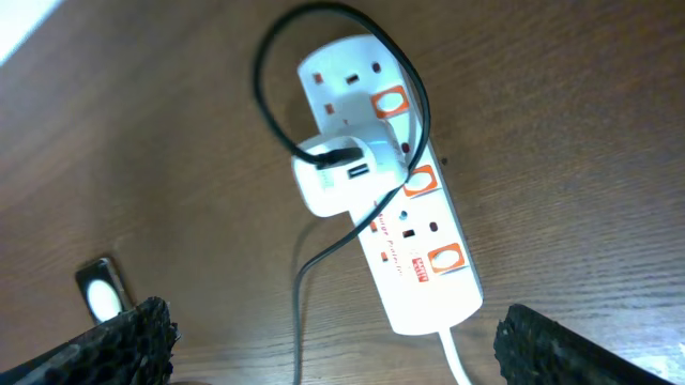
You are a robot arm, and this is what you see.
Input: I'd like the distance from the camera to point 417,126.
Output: 223 mm
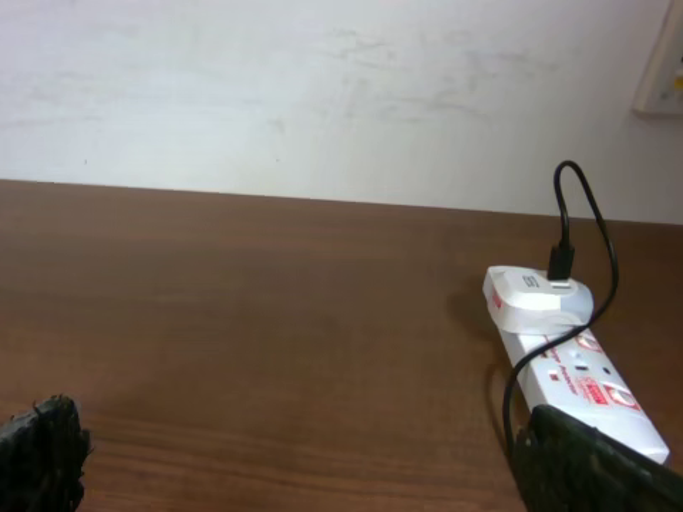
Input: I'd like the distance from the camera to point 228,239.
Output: 513 mm
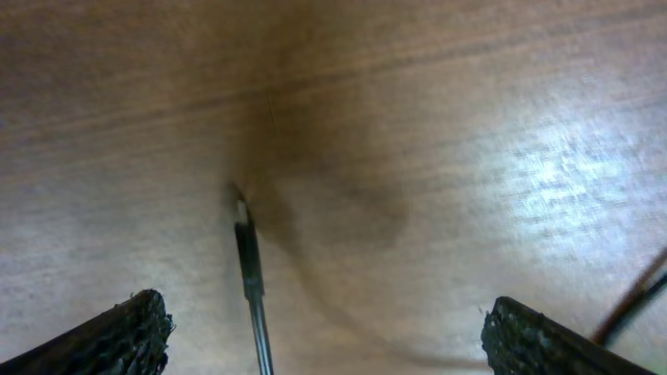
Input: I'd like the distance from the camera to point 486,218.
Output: 117 mm
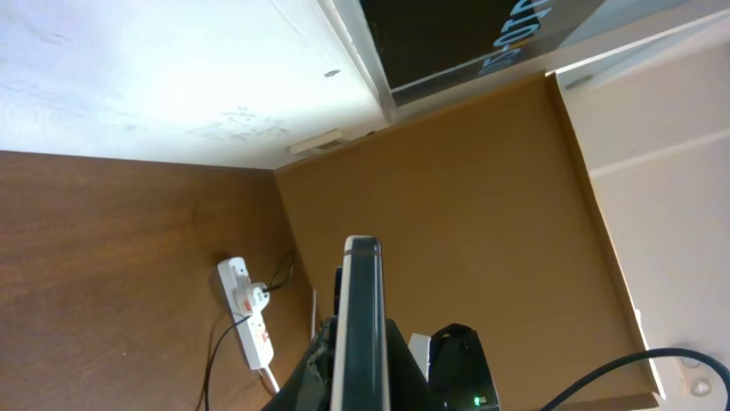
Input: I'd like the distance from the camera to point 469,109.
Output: 976 mm
